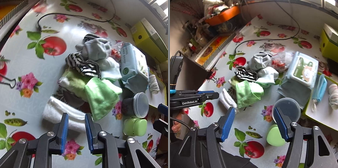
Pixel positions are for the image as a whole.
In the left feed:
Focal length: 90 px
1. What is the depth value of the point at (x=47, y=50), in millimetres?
The point at (x=47, y=50) is at a depth of 214 millimetres.
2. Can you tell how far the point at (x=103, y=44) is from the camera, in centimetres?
From where the picture was taken, the point at (x=103, y=44) is about 22.5 centimetres away.
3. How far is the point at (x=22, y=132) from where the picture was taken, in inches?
From where the picture was taken, the point at (x=22, y=132) is about 5.7 inches away.
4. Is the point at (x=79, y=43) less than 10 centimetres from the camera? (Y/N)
N
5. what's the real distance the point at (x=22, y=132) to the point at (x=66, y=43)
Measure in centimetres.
The segment joining the point at (x=22, y=132) and the point at (x=66, y=43) has a length of 24.6 centimetres.
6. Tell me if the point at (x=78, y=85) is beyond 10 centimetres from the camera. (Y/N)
Y
